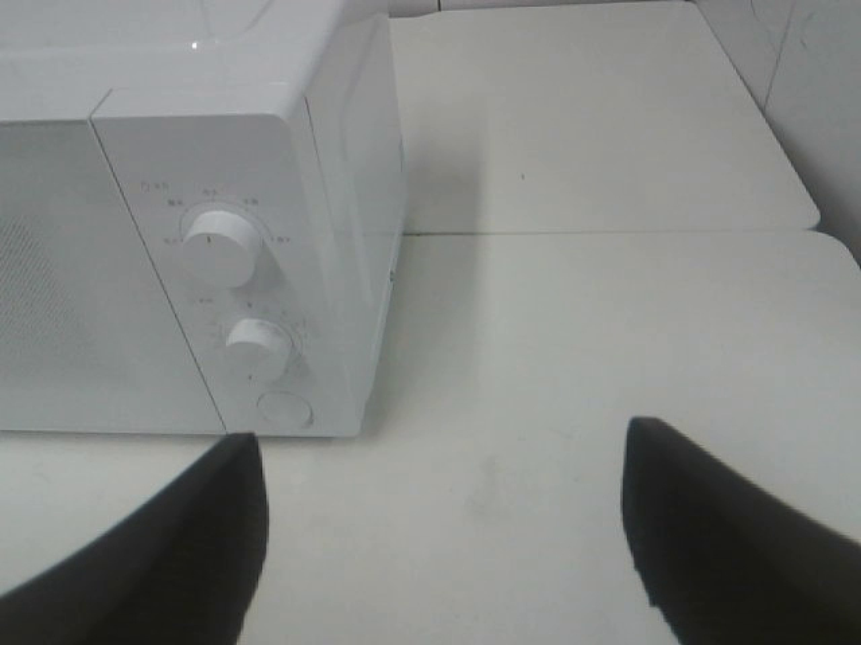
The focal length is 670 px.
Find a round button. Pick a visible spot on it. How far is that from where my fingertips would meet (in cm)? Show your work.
Where the fingertips would meet: pixel (431, 473), depth ≈ 12.0 cm
Round button: pixel (222, 245), depth ≈ 33.1 cm
Ahead = object depth − fingertip depth = 33.1 − 12.0 = 21.1 cm
Right of the fingertips ≈ -10.2 cm
Down from the fingertips ≈ -5.8 cm
Distance = √(ahead² + right² + down²) = √(21.1² + (-10.2)² + (-5.8)²) = 24.1 cm
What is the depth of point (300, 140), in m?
0.316
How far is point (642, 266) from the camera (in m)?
0.589
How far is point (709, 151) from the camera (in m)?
0.722
